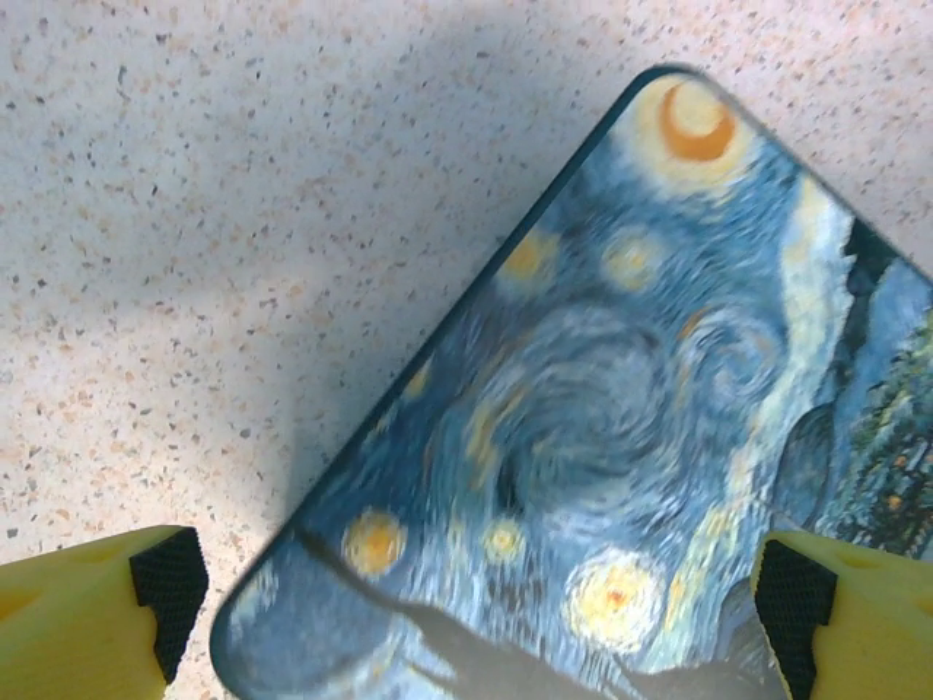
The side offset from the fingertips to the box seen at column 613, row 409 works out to 1.2 inches right.
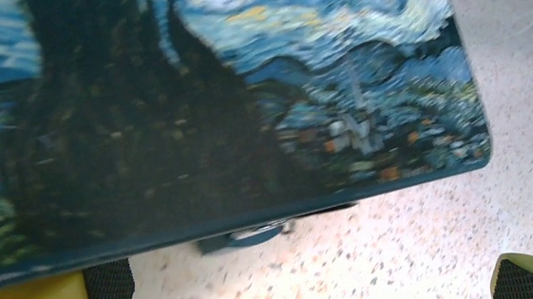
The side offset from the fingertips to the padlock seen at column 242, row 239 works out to 1.1 inches left.
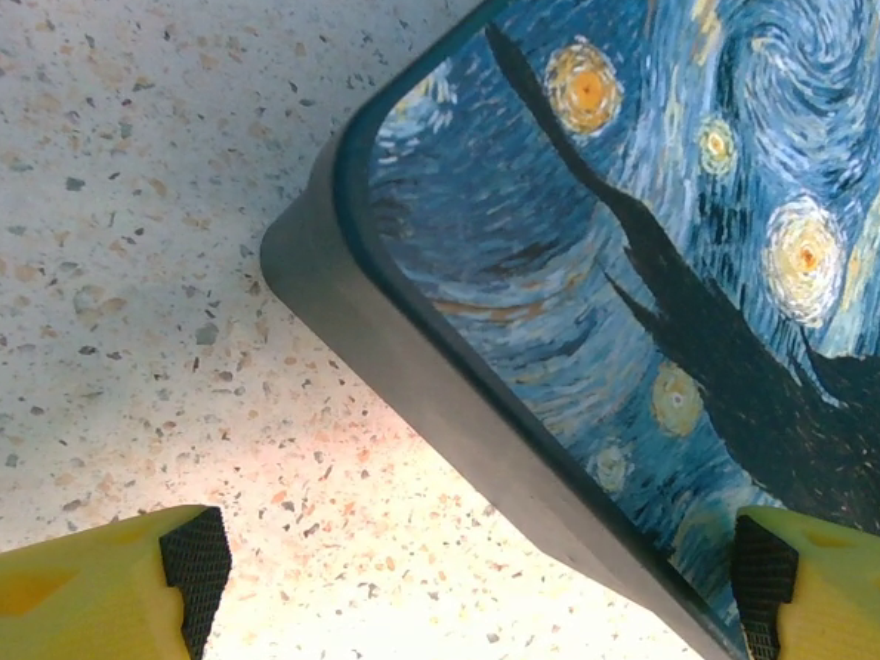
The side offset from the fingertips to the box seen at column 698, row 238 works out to 1.4 inches right.
